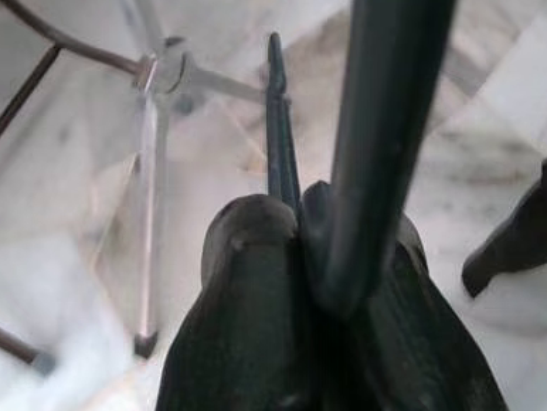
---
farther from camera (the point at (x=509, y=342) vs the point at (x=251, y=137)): The point at (x=251, y=137).
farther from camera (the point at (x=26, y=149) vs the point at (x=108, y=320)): The point at (x=26, y=149).
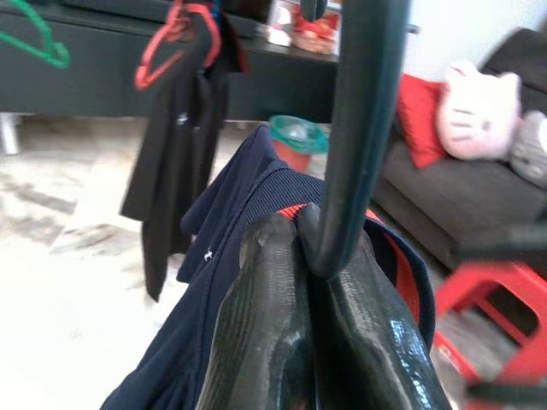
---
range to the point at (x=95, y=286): 94.3 cm.
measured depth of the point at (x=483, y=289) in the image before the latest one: 70.9 cm.
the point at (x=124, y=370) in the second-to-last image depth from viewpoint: 70.9 cm.
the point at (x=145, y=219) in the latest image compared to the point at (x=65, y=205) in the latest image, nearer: The point at (x=145, y=219) in the latest image.
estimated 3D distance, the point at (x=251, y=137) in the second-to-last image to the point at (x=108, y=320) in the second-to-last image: 33.3 cm.
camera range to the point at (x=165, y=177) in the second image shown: 72.3 cm.
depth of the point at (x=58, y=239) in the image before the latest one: 80.8 cm.
